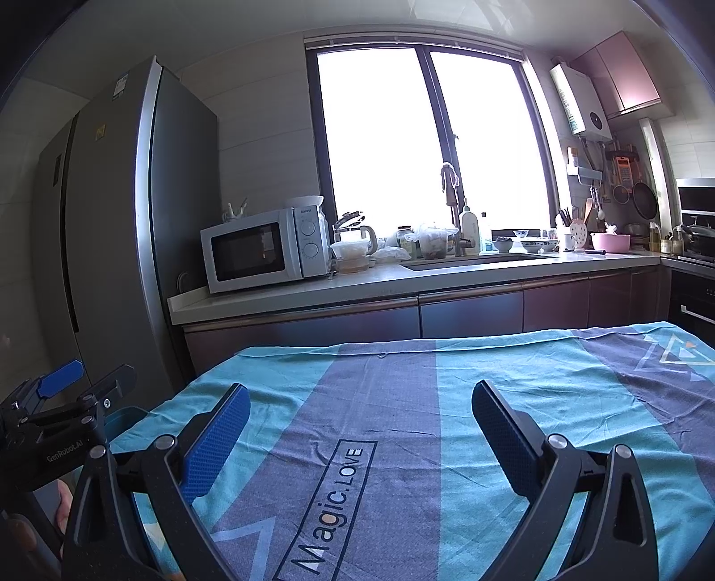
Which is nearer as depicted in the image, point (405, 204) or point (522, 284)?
point (522, 284)

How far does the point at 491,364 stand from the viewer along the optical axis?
36.1 centimetres

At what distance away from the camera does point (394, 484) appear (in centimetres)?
19.3

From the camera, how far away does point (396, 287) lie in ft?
2.367

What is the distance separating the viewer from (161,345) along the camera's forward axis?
0.667 meters

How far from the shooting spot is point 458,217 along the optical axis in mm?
1188

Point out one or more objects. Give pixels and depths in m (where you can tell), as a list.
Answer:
- cloth (462, 424): 0.254 m
- bin (125, 415)

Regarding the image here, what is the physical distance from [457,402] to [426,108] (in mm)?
1557

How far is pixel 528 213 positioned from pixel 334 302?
54.37 inches

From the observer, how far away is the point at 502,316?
2.435 feet

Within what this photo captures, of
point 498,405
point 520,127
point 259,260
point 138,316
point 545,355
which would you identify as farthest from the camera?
point 520,127

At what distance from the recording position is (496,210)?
1355mm

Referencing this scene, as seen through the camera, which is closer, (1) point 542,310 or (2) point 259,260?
(1) point 542,310

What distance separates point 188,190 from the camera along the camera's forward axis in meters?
0.861

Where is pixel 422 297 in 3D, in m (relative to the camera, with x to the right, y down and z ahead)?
(0.170, -0.033, 0.730)

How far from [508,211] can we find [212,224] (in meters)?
1.570

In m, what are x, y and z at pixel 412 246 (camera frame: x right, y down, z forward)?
(0.244, -0.292, 1.234)

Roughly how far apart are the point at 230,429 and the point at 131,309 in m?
0.828
